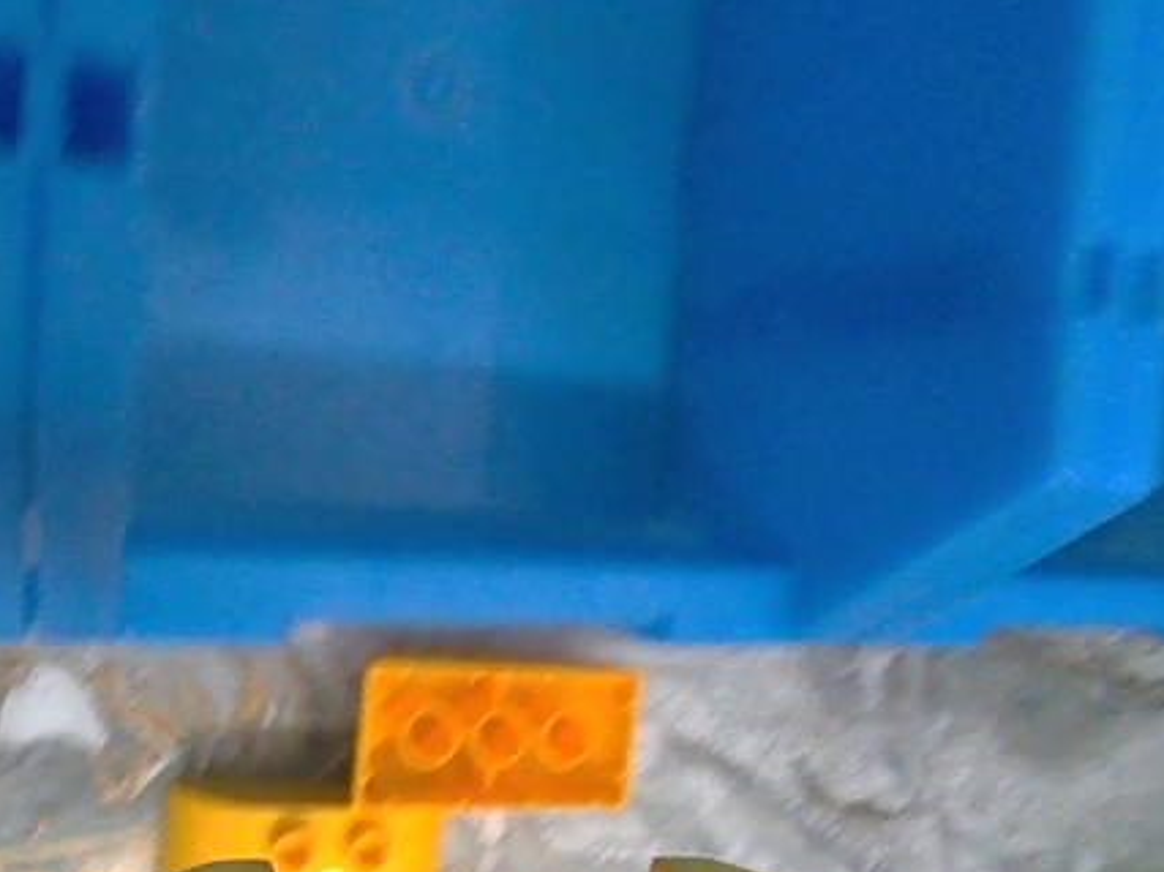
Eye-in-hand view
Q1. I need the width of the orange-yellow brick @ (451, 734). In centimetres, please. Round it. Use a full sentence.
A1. The span of the orange-yellow brick @ (451, 734) from edge to edge is 3cm.

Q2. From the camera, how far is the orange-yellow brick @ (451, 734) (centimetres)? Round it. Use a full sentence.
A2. The z-distance from the camera to the orange-yellow brick @ (451, 734) is 23cm.

